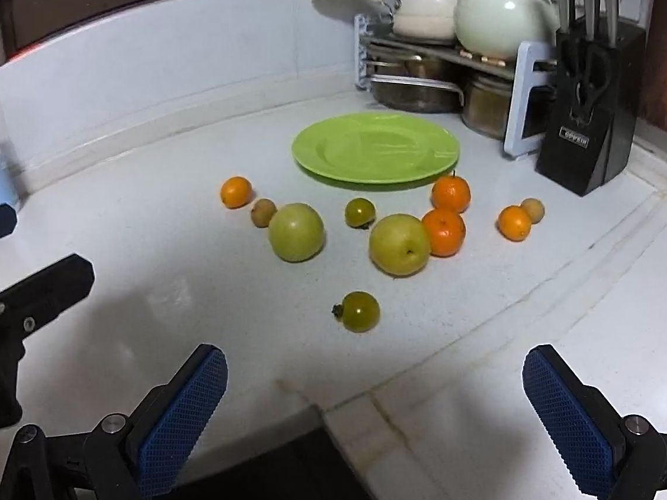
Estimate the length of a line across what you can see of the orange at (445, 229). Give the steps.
Real span ≈ 4.3 cm
Edge pixels: (438, 207), (453, 255)
Apparent span = √((453 − 438)² + (255 − 207)²) = 50 px
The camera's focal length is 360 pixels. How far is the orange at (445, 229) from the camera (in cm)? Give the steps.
Depth = focal length × real span / apparent span = 360 × 4.3 / 50 = 31.0 cm
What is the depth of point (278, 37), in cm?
59.8
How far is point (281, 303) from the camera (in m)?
0.277
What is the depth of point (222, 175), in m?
0.443
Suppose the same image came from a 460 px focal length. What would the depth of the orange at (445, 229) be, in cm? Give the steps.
Depth = focal length × real span / apparent span = 460 × 4.3 / 50 = 39.6 cm
